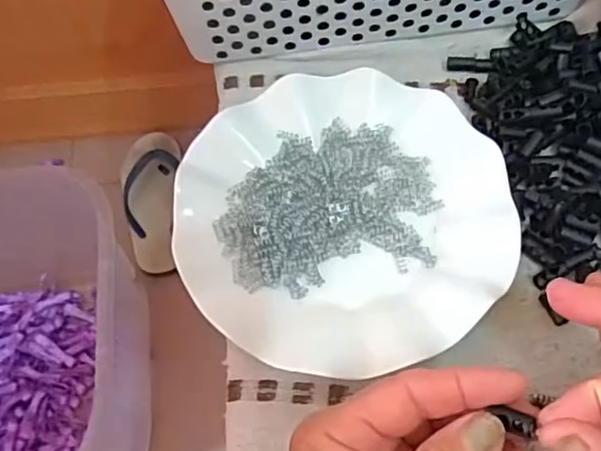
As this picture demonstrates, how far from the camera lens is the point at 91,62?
33.48 inches

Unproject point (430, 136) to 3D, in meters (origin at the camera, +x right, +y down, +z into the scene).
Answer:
(0.079, -0.054, 0.359)

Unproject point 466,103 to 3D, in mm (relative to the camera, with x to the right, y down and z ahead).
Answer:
(107, -78, 380)

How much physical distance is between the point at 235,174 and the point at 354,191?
0.231 feet

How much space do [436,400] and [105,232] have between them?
0.48 meters

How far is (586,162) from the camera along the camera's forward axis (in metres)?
0.34

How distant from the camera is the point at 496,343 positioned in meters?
0.31

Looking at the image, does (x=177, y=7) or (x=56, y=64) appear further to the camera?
(x=56, y=64)

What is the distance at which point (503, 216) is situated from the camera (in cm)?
32.5

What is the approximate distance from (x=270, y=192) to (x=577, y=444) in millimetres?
207

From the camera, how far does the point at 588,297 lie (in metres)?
0.24

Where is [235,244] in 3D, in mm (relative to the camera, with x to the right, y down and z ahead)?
(-35, 11, 336)

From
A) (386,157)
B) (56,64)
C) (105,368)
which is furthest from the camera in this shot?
(56,64)

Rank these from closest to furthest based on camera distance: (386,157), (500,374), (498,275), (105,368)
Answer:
1. (500,374)
2. (498,275)
3. (386,157)
4. (105,368)

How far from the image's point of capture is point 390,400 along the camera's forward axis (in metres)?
0.24

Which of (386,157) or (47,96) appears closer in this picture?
(386,157)

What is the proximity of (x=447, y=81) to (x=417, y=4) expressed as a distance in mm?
53

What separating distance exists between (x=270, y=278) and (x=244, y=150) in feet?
0.27

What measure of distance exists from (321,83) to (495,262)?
0.15 metres

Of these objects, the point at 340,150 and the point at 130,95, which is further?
the point at 130,95

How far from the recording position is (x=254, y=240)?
33.7cm

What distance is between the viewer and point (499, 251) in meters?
0.32

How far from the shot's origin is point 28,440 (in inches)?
29.93
